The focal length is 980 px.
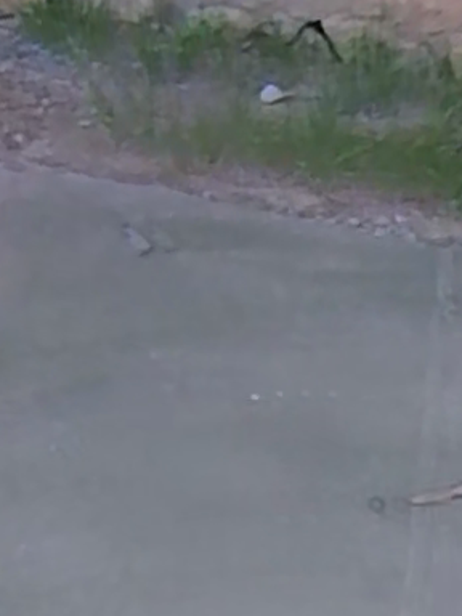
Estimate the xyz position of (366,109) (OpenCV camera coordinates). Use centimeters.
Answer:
(29.0, -42.5, 212.0)

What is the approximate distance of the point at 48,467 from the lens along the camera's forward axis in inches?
60.28

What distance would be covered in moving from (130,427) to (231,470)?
18.9 centimetres

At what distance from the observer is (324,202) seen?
1955 mm

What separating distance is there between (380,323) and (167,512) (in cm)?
53.1

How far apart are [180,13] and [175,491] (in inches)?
54.56

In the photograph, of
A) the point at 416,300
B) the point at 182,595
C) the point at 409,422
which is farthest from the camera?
the point at 416,300

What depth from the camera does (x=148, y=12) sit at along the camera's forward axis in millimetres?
2518

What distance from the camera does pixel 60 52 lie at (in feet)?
8.24

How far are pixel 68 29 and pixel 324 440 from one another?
57.23 inches

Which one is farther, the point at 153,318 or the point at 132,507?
the point at 153,318

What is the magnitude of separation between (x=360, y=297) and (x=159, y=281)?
1.238ft

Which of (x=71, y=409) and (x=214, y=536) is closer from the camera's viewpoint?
(x=214, y=536)

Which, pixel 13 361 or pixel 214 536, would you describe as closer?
pixel 214 536

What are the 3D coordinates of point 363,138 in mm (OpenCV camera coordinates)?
(274, -351, 2050)

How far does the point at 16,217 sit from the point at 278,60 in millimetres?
724

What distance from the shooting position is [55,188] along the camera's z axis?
211.3 cm

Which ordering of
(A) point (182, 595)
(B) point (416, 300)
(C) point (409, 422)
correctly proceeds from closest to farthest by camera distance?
1. (A) point (182, 595)
2. (C) point (409, 422)
3. (B) point (416, 300)

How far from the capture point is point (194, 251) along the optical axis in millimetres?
1898

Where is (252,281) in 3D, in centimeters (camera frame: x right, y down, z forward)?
(4.0, -4.9, 182.9)

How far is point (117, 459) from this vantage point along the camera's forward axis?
153.8 centimetres

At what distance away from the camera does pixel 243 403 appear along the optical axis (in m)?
1.63

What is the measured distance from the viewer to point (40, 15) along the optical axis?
8.523 ft
